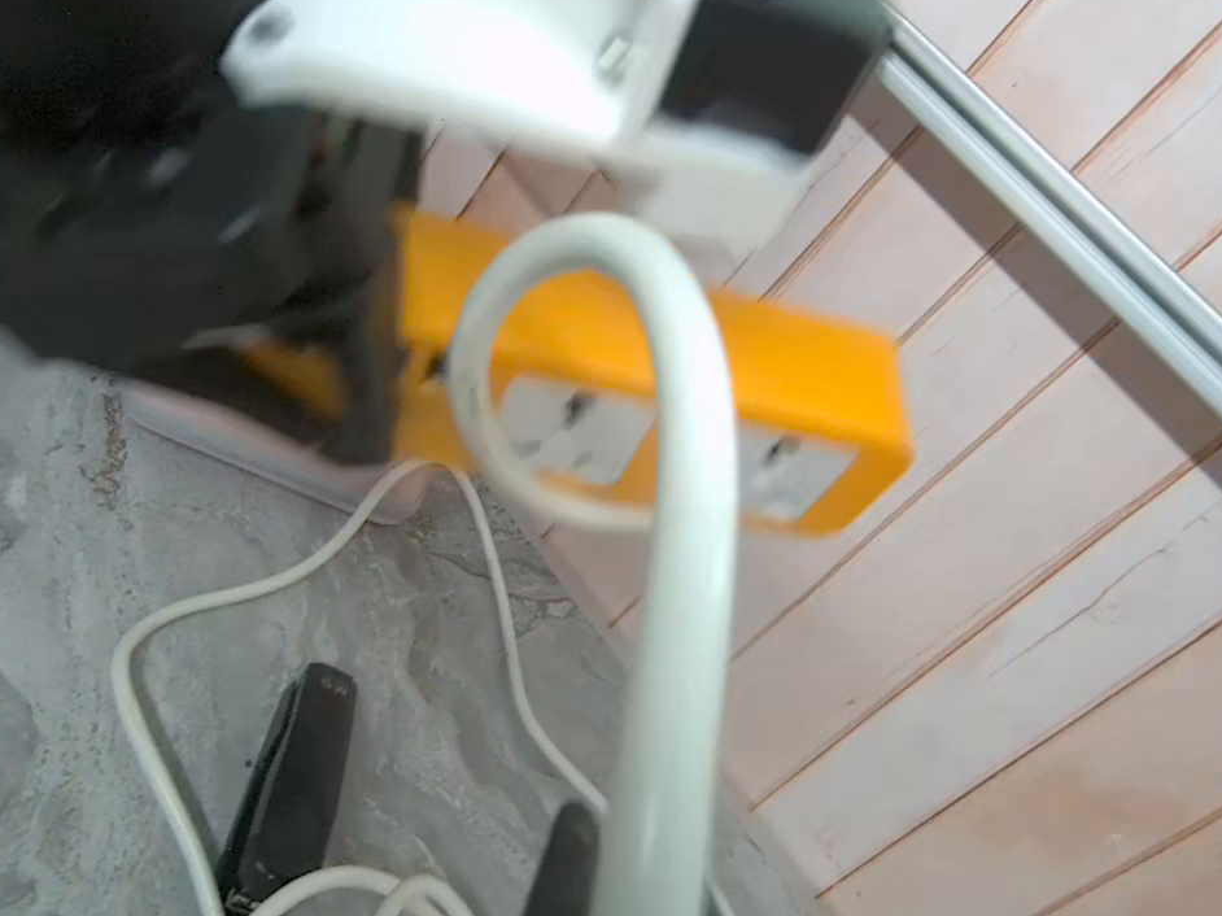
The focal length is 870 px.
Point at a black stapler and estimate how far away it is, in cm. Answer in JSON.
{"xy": [293, 788], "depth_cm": 36.0}
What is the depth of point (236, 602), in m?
0.44
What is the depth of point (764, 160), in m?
0.14
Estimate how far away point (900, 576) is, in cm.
53.1
